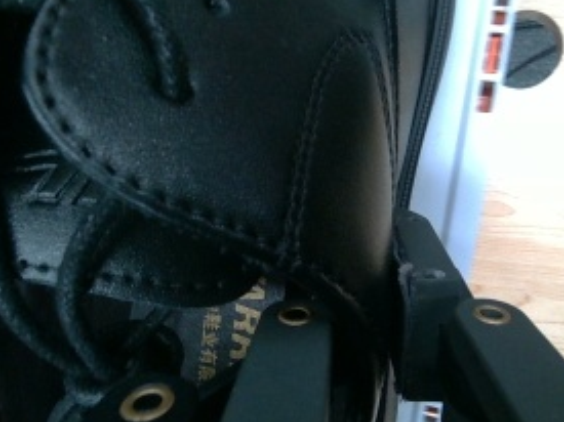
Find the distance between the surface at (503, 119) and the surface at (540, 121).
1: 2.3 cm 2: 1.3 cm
1
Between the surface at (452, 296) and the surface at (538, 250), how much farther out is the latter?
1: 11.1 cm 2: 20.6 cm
2
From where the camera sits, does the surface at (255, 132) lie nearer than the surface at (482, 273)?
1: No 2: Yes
2
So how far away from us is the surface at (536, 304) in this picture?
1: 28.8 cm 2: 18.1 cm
1
